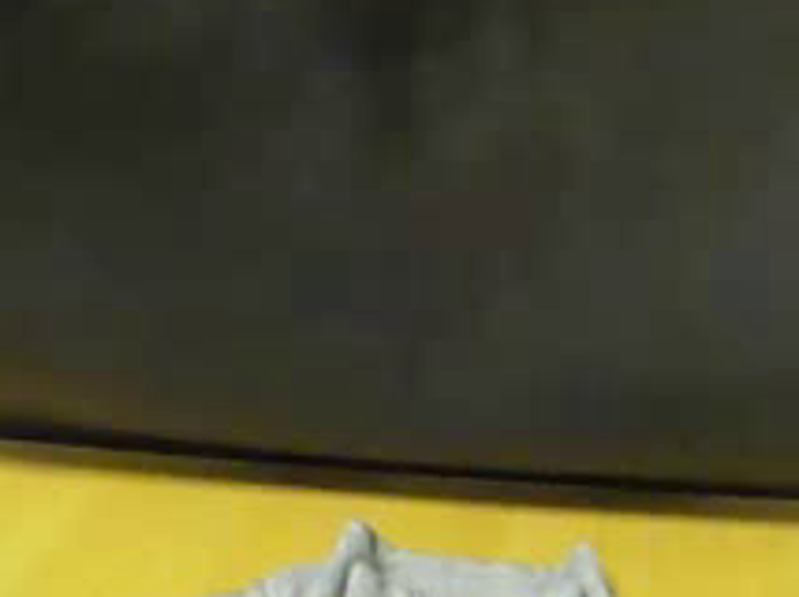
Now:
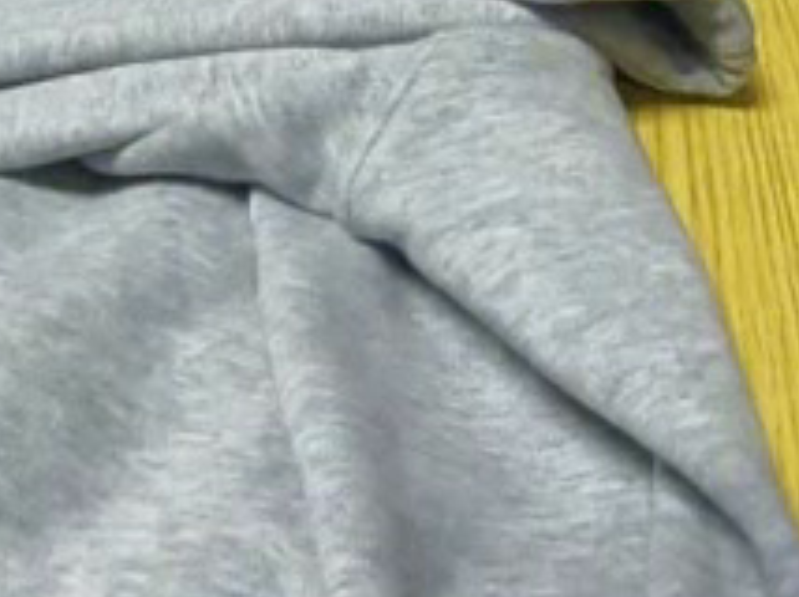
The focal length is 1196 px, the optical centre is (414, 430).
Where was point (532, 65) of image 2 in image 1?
out of view
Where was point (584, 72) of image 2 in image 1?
out of view
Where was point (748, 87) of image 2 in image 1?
out of view
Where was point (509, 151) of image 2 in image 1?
out of view
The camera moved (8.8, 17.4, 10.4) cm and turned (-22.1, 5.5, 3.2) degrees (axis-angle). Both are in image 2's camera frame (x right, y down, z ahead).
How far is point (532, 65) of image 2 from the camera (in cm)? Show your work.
Match in image 1: out of view, so can't triangulate
Depth ≈ 22.9 cm
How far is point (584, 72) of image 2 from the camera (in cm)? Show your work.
Match in image 1: out of view, so can't triangulate
Depth ≈ 23.4 cm
